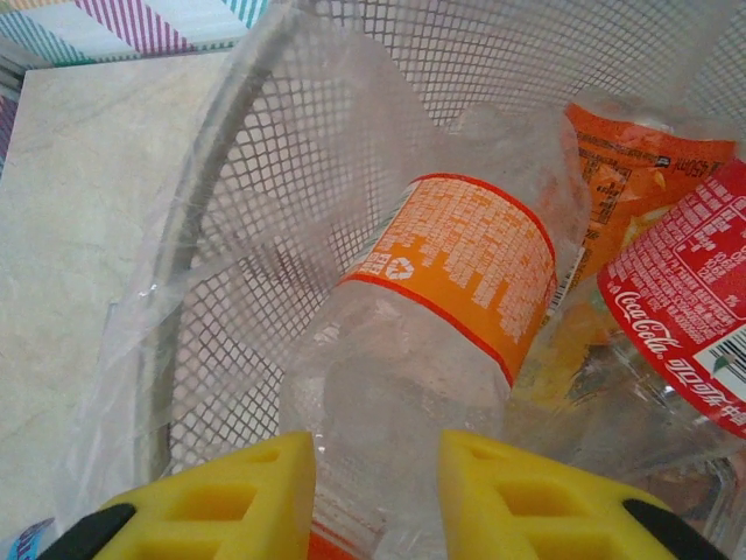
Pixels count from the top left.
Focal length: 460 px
Input: How far should you strafe to line up with the bin at (268, 222)?
Output: Left by 2.8 cm
Input: Along the gripper's pointing direction, how far is the fingertip plane from the bin at (268, 222)?
Output: 4.6 cm
Input: Please estimate how far the red-labelled bottle at (689, 315) lies ahead of the gripper tips along its pointing axis.
Output: 2.6 cm
Input: fingertips to the orange label at (455, 280) under 3 cm? True or false?
Output: False
Input: Tell me if the tool tip is pointed at the red-labelled bottle at (689, 315) with no more than 4.1 cm of miss. True or false?
Output: False
Input: How should the TCP move vertically in its camera image, up or down, to point straight at the bin at (268, 222)?
Output: Up
